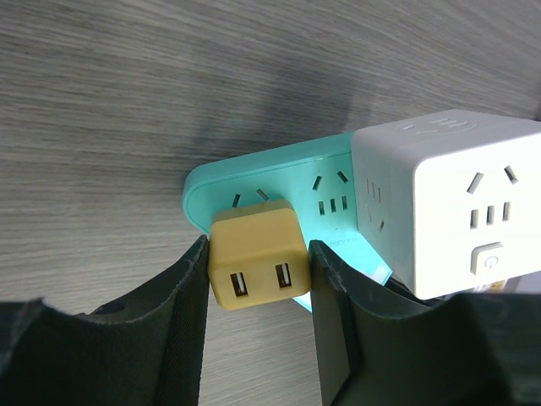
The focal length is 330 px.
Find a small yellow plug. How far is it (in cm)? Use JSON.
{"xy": [256, 262], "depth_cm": 12.7}
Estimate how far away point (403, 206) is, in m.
0.12
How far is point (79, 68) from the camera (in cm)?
14.5
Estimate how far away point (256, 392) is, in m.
0.28
